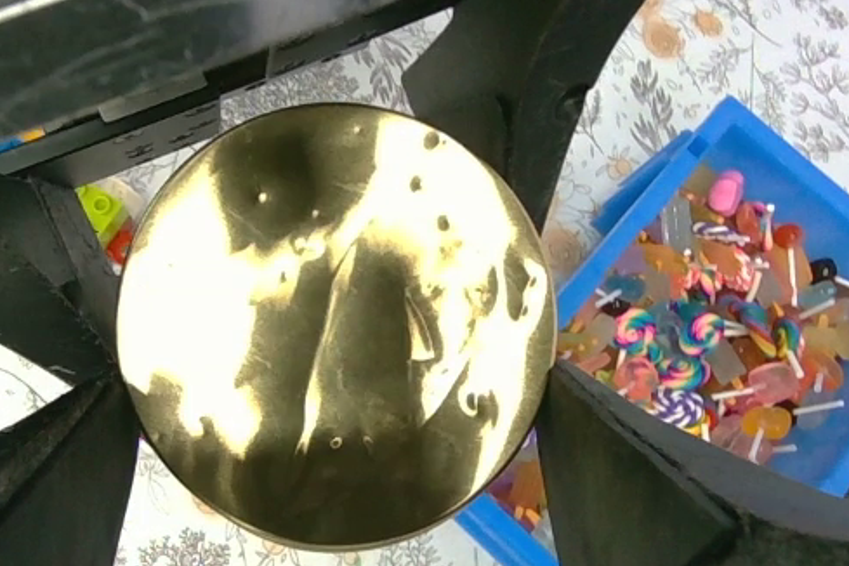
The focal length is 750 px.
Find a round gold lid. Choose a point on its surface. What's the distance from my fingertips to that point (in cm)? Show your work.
Where the fingertips would meet: at (332, 375), depth ≈ 14.9 cm
Round gold lid: at (337, 318), depth ≈ 13.6 cm
Forward = object depth - fingertip depth = 13.6 - 14.9 = -1.3 cm
Right of the fingertips ≈ 0.1 cm
Down from the fingertips ≈ -1.2 cm
Total distance = √(forward² + right² + down²) = √((-1.3)² + 0.1² + (-1.2)²) = 1.8 cm
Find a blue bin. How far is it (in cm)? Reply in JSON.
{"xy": [731, 144], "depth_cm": 38.0}
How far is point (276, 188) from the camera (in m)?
0.138
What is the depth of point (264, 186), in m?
0.138
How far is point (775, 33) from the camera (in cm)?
52.6
